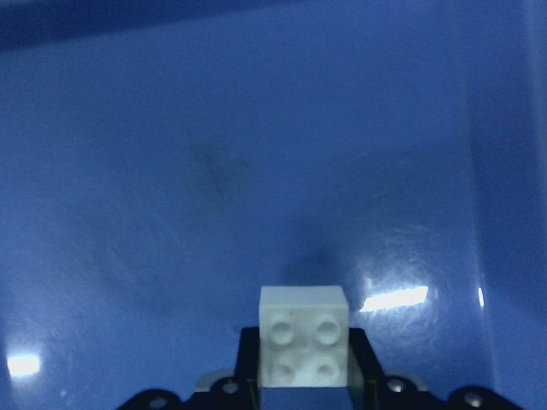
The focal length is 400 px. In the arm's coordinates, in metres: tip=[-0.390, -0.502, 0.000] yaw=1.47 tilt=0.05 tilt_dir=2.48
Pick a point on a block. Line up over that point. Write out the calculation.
Block: at (304, 328)
Spot straight below the gripper: (306, 348)
Gap right in the picture ≈ -0.003 m
Gap up in the picture ≈ 0.019 m
Picture right, in the arm's axes = (cos(yaw), sin(yaw)) = (cos(1.47), sin(1.47)) = (0.101, 0.995)
Picture up, in the arm's axes = (-sin(yaw), cos(yaw)) = (-0.995, 0.101)
Move = gap right * picture right + gap up * picture up = -0.003 * (0.101, 0.995) + 0.019 * (-0.995, 0.101) = (-0.019, -0.001) m
Target = tip + move = (-0.390, -0.502) + (-0.019, -0.001) = (-0.409, -0.503) m
Length of the move = sqrt((-0.019)^2 + (-0.001)^2) = 0.019 m
Already lined up (within 0.02 m)? 0.019 < 0.02, so yes
